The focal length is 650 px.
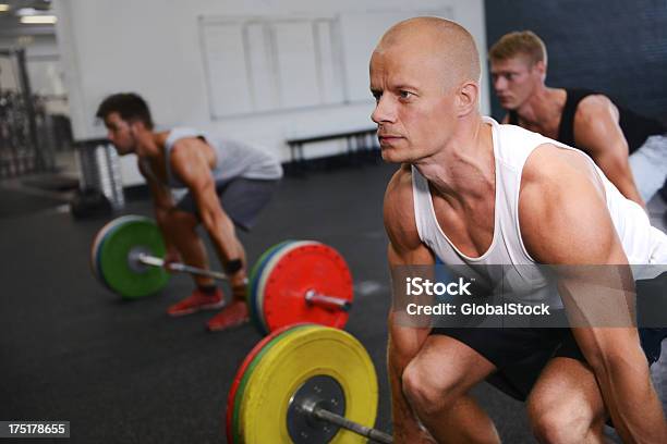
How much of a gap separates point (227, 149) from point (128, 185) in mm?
3452

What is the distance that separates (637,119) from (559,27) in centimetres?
242

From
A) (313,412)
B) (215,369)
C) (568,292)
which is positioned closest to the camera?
(568,292)

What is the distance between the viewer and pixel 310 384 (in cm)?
133

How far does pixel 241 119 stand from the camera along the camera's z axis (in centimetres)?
617

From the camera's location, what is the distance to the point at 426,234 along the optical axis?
1019 millimetres

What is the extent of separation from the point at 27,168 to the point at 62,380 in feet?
23.0

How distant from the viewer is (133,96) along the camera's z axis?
2381 mm

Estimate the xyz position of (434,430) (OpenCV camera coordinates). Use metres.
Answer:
(0.17, 0.35, 1.09)

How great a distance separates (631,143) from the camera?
1807 millimetres

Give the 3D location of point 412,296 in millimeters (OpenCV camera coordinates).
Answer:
(133, 125, 1085)

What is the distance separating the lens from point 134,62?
215 inches

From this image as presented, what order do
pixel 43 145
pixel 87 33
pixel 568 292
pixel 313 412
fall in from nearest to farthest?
1. pixel 568 292
2. pixel 313 412
3. pixel 87 33
4. pixel 43 145

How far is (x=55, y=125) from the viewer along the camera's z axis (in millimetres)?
11570

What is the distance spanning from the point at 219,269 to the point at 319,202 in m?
1.70

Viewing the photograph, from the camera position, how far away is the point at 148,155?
2426 millimetres

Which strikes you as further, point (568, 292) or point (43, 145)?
point (43, 145)

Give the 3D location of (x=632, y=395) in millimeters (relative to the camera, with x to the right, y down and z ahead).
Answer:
(390, 227, 842)

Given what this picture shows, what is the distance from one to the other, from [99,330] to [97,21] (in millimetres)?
3573

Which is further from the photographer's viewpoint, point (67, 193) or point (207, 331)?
point (67, 193)

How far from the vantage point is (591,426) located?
0.92 m

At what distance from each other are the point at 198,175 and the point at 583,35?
275 cm

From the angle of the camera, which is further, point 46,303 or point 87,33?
point 87,33
